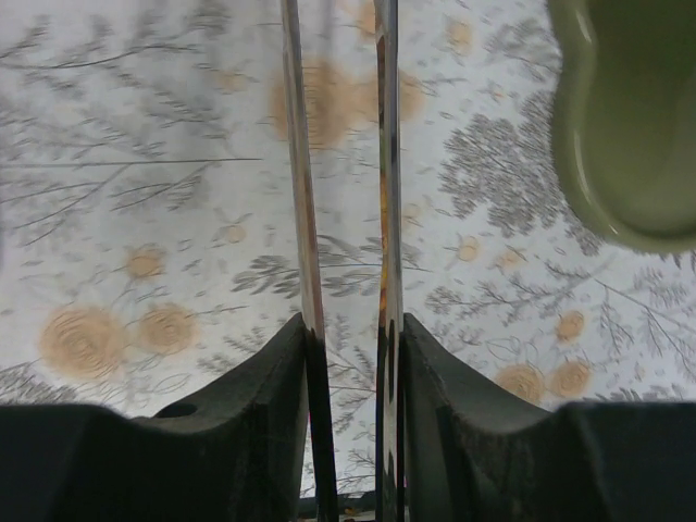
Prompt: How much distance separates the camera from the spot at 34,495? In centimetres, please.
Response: about 3.0 centimetres

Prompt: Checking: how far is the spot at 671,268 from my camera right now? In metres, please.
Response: about 0.310 metres

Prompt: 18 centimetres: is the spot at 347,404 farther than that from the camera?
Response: yes

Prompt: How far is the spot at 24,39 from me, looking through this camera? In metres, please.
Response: about 0.213 metres

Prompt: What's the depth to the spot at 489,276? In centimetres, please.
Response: about 28.4 centimetres

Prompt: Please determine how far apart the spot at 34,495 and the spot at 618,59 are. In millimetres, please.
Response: about 311 millimetres

